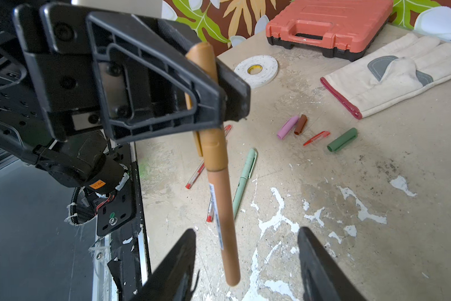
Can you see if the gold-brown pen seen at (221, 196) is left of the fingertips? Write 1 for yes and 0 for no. 1
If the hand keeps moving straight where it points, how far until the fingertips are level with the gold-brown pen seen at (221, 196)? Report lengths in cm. Roughly 1.6 centimeters ahead of the tips.
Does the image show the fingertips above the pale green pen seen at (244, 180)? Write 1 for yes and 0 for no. 0.
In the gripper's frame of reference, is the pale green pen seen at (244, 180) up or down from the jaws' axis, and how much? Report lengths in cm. Go 13.1 centimeters down.
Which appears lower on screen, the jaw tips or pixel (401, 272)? In the shot, pixel (401, 272) appears lower than the jaw tips.
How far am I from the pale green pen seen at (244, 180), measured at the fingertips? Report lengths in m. Approximately 0.237 meters.
